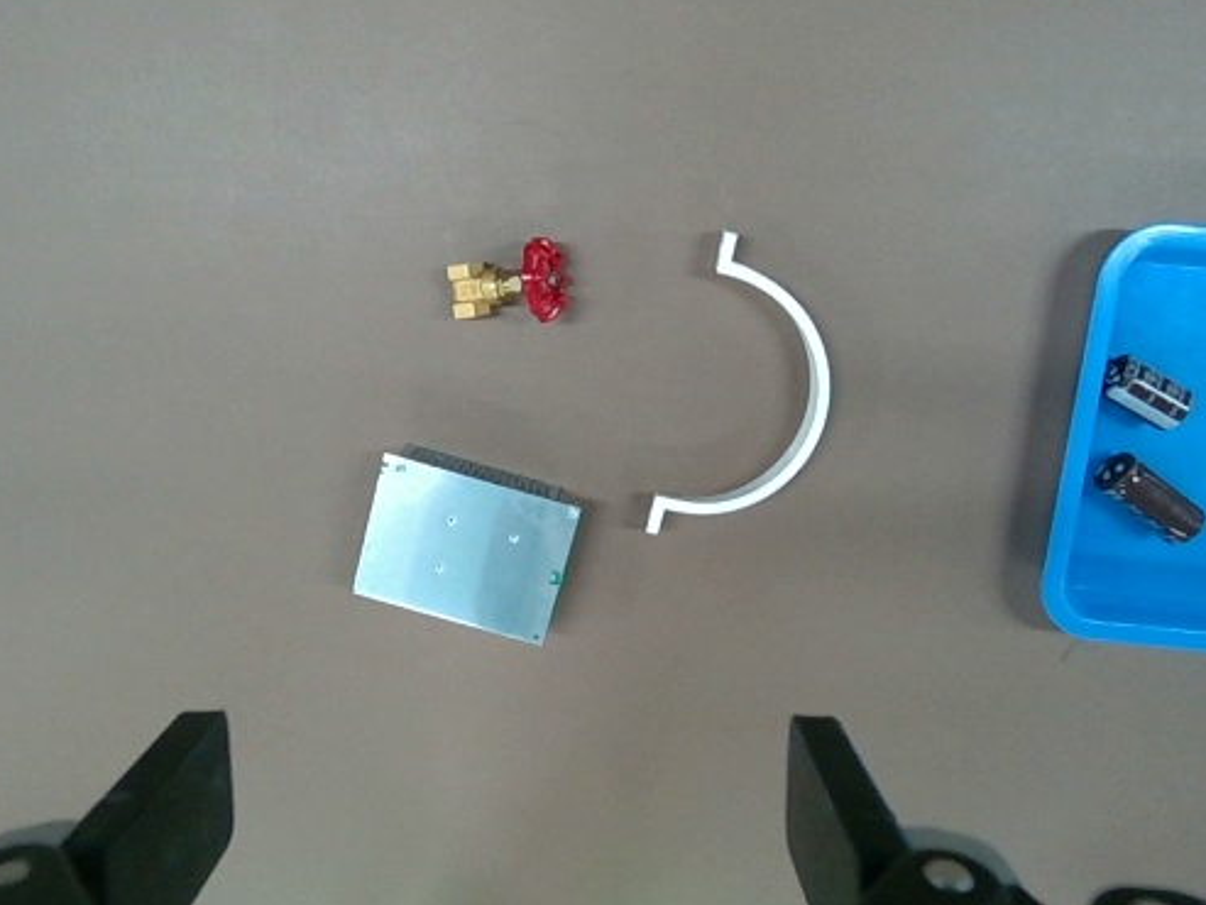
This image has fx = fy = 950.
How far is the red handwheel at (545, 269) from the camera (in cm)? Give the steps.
True size ≈ 5.0 cm
Edge pixels: (545, 238), (545, 321)
Apparent size = 321 - 238 = 83 px
Distance from the camera = focal length * true size / apparent size = 950 * 5.0 / 83 = 57.2 cm
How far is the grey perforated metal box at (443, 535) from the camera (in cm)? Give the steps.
True size ≈ 13.0 cm
Edge pixels: (369, 514), (564, 570)
Apparent size = sqrt((564 - 369)^2 + (570 - 514)^2) = 203 px
Distance from the camera = focal length * true size / apparent size = 950 * 13.0 / 203 = 60.8 cm
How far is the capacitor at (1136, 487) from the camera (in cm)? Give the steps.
True size ≈ 6.8 cm
Edge pixels: (1104, 462), (1194, 533)
Apparent size = sqrt((1194 - 1104)^2 + (533 - 462)^2) = 115 px
Distance from the camera = focal length * true size / apparent size = 950 * 6.8 / 115 = 56.2 cm
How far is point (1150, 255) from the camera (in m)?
0.57
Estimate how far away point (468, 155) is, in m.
0.60
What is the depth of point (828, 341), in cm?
60.8
